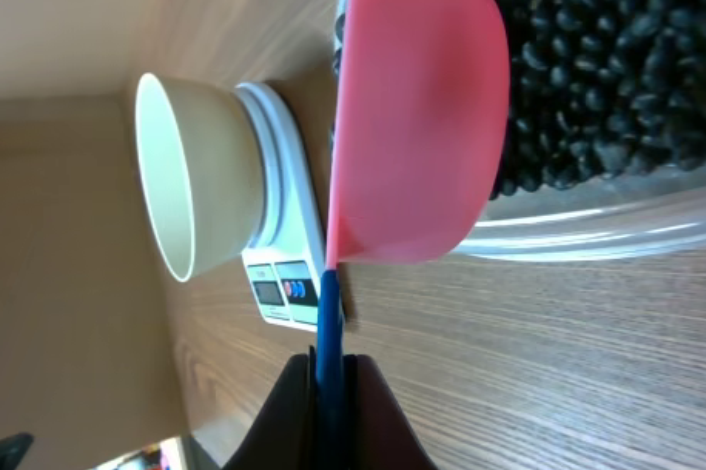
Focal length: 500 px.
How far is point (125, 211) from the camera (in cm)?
111.0
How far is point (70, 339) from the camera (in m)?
1.03
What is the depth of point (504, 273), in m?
0.25
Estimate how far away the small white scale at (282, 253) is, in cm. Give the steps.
Physical size ≈ 20.6 cm
Edges: (277, 94), (285, 325)
Size in the image = sqrt((285 - 277)^2 + (325 - 94)^2) = 231 px
Distance = focal length * physical size / size in the image = 500 * 20.6 / 231 = 44.6 cm
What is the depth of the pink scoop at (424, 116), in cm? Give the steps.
Physical size ≈ 3.5 cm
Edges: (339, 109), (504, 123)
Size in the image = sqrt((504 - 339)^2 + (123 - 109)^2) = 166 px
Distance = focal length * physical size / size in the image = 500 * 3.5 / 166 = 10.5 cm
